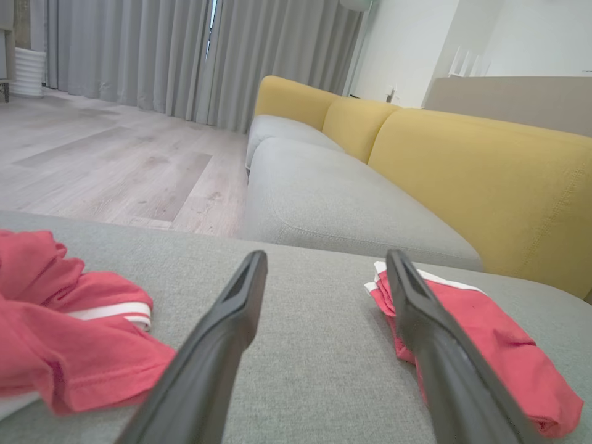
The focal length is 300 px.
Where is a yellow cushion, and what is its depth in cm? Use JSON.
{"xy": [536, 190], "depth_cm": 70.5}
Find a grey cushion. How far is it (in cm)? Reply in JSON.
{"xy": [325, 205], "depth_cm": 68.3}
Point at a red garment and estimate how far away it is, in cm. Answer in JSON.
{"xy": [13, 347], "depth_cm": 12.2}
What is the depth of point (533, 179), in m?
0.718
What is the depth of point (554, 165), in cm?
68.4
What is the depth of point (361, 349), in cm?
25.7
